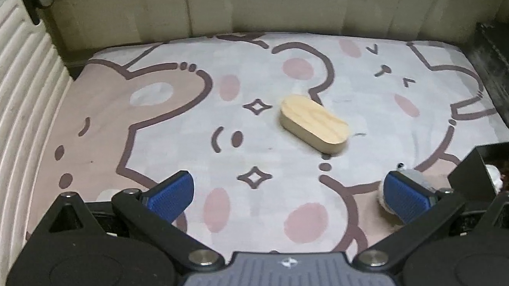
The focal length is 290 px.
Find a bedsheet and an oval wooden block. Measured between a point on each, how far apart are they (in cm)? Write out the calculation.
Bedsheet: pixel (148, 113), depth ≈ 35.3 cm
Oval wooden block: pixel (305, 118), depth ≈ 34.2 cm
Difference across the image ≈ 20.6 cm
Depth difference = 35.3 − 34.2 = 1.1 cm
Total distance = √(difference across the image² + depth difference²) = √(20.6² + 1.1²) = 20.6 cm
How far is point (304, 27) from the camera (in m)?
0.473
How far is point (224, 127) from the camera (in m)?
0.350
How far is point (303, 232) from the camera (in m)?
0.274
